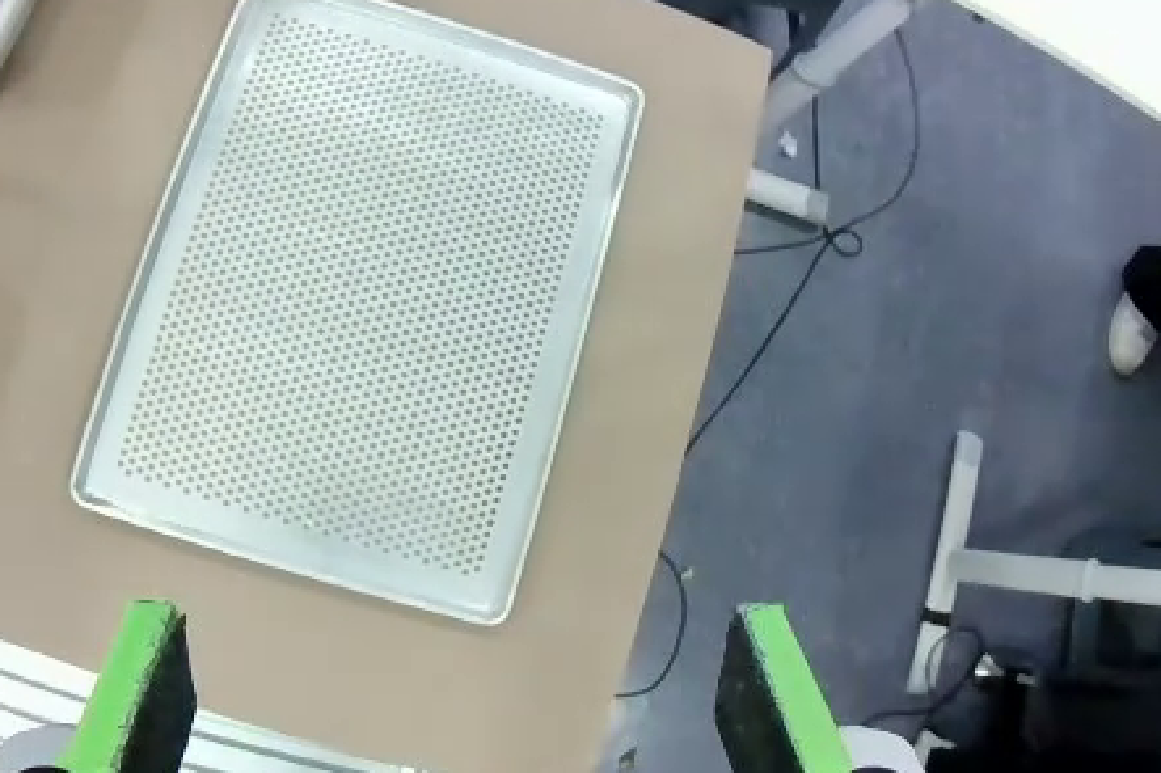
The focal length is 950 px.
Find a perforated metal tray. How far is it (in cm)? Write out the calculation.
Location: (334, 391)
Edges: (283, 566), (446, 21)
Size in pixels = sqrt((446 - 283)^2 + (566 - 21)^2) = 569 px
Real size: about 40.7 cm
Distance from the camera = focal length * real size / size in pixels = 950 * 40.7 / 569 = 68.0 cm
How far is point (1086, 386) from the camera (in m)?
1.722
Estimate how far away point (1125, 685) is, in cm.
141.7
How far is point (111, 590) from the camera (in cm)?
60.1
